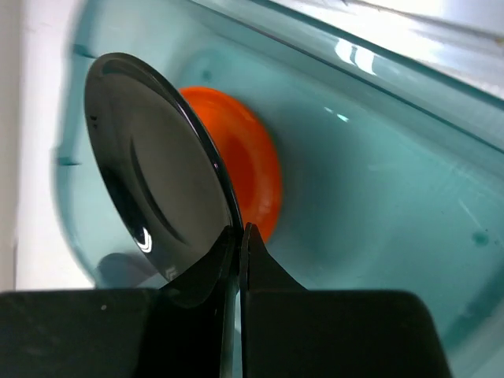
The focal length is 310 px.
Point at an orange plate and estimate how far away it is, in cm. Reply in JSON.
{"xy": [242, 141], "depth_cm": 22.7}
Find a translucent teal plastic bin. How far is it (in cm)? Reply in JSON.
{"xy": [389, 146], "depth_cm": 19.6}
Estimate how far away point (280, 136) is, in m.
0.238
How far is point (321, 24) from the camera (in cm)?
20.8
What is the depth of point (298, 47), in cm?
21.9
